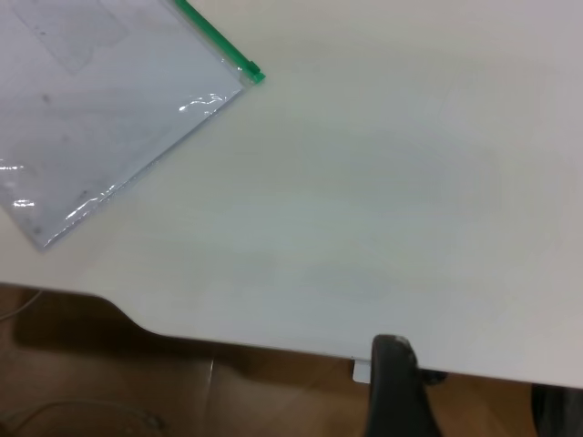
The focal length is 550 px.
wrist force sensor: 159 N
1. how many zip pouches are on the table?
there's one zip pouch on the table.
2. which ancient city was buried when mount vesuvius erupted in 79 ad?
pompeii was buried by the eruption, along with nearby herculaneum.
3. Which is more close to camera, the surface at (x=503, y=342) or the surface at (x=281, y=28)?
The surface at (x=503, y=342)
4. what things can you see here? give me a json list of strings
["clear plastic pouch with a green zip", "white table", "brown floor", "cables", "black gripper parts"]
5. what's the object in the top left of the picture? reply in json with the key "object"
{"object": "clear plastic zip pouch"}
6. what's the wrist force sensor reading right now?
159 N
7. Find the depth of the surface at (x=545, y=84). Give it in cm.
49.2 centimetres
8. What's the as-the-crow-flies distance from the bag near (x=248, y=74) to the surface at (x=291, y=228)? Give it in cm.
14.6 centimetres
